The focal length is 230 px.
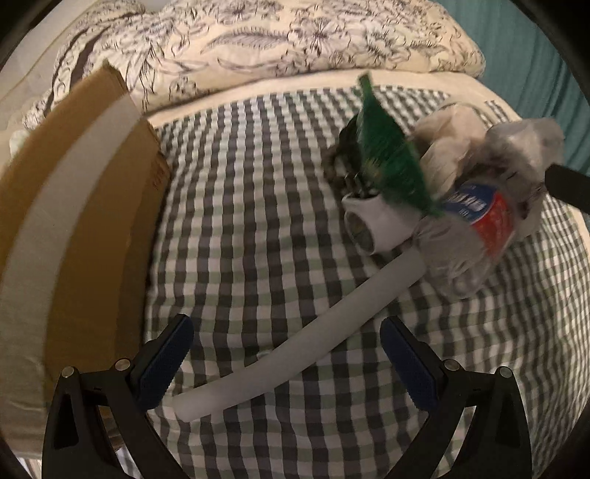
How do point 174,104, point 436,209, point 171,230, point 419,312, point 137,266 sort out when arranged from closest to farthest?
1. point 436,209
2. point 419,312
3. point 137,266
4. point 171,230
5. point 174,104

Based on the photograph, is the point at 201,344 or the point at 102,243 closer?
the point at 102,243

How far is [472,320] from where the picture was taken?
115 mm

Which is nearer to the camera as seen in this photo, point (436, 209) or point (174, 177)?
point (436, 209)

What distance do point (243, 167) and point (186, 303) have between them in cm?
13.4

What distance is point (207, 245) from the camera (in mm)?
172

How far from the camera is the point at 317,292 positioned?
143 millimetres

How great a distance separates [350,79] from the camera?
0.889ft

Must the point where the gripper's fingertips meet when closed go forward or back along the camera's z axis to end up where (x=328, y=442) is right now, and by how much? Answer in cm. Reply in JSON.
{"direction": "back", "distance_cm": 3.1}

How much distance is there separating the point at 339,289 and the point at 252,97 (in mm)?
290

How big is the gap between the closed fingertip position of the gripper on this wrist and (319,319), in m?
0.02

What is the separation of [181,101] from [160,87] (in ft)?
0.17

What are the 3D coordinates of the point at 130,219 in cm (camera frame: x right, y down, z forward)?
(-11.6, -2.5, 13.9)

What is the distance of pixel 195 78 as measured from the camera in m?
0.26

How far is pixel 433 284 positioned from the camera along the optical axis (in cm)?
13.2

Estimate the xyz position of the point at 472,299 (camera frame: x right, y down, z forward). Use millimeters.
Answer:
(135, 34, 121)

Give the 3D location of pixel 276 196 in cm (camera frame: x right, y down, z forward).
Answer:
(-0.8, -4.7, 18.3)

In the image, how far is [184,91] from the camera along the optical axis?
0.27m

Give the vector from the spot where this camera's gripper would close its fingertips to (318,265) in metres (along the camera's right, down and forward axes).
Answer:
(0.022, -0.026, 0.021)

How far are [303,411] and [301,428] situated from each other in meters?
0.01

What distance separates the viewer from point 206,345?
0.14m

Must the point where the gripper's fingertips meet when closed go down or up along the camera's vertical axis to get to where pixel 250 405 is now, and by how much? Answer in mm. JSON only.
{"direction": "down", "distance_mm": 61}

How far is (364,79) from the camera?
0.246 ft

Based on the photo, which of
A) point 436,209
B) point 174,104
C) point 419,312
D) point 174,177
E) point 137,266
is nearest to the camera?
point 436,209

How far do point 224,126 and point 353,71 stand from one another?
0.822ft

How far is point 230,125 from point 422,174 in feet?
0.77

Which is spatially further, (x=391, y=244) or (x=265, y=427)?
(x=391, y=244)
